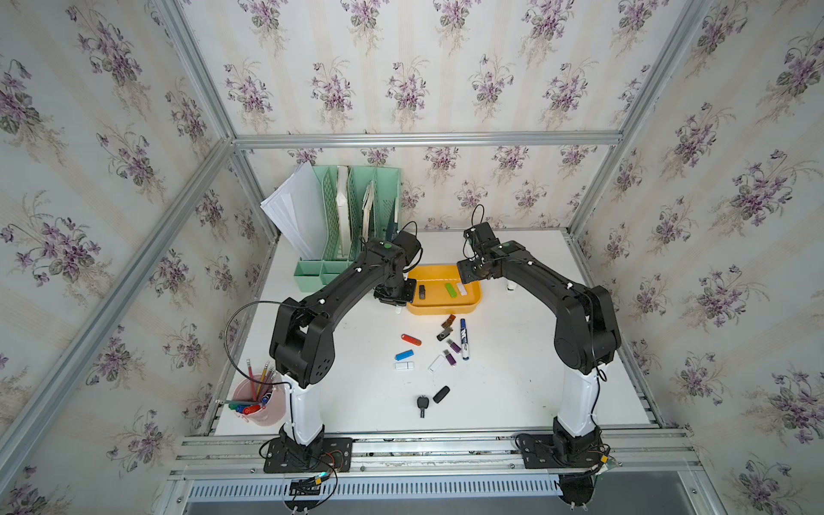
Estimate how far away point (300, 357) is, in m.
0.51
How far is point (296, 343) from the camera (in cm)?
52.2
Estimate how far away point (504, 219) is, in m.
1.25
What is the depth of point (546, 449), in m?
0.75
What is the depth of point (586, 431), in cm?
63.6
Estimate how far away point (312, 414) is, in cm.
60.5
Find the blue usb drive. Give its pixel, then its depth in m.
(408, 354), 0.912 m
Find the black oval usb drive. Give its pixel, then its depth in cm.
(445, 389), 84.6 cm
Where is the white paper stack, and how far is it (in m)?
(298, 205), 0.960 m
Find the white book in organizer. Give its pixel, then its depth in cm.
(342, 200), 94.5 cm
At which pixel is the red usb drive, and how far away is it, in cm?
(409, 338), 94.5 cm
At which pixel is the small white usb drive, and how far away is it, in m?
(398, 365), 0.882 m
